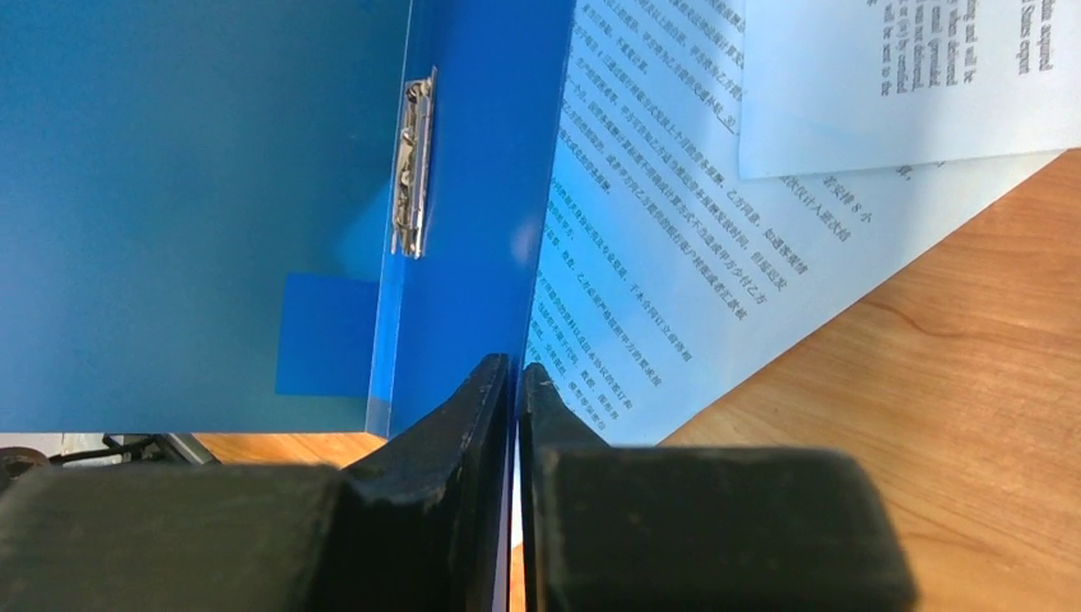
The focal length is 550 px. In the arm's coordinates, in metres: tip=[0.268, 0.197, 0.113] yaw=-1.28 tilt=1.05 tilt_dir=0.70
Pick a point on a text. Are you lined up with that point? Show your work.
Text: at (690, 253)
Spot straight below the gripper: (654, 353)
Offset right in the image ≈ 0.016 m
Offset up in the image ≈ 0.041 m
Image right, in the arm's axes = (cos(yaw), sin(yaw)) = (cos(-1.28), sin(-1.28)) = (0.287, -0.958)
Image up, in the arm's axes = (-sin(yaw), cos(yaw)) = (0.958, 0.287)
Move = offset right × image right + offset up × image up = 0.016 × (0.287, -0.958) + 0.041 × (0.958, 0.287) = (0.044, -0.004) m
New position = tip + move = (0.268, 0.197) + (0.044, -0.004) = (0.312, 0.193) m
Length of the move = √(0.044² + (-0.004)²) = 0.044 m
Lined up (within 0.02 m)? 0.044 ≥ 0.02, so no
